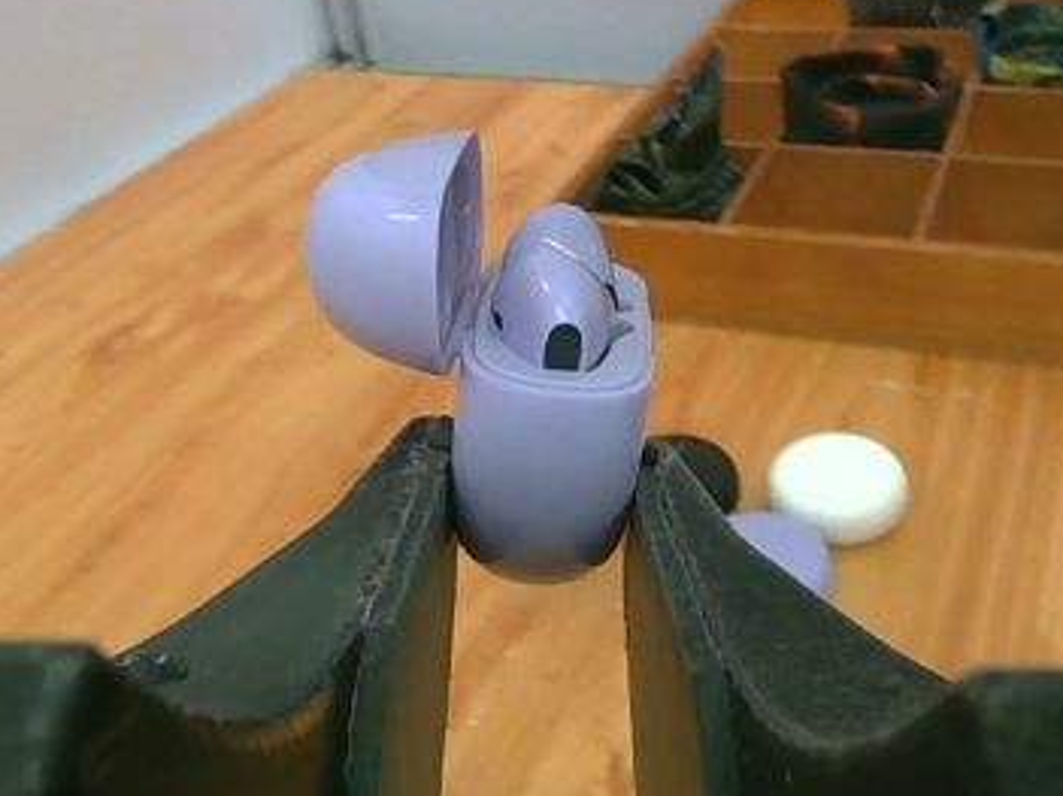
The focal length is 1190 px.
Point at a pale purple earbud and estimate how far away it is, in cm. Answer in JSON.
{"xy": [549, 304], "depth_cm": 11.9}
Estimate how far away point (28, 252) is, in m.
0.722
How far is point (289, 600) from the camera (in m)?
0.088
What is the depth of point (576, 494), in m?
0.118
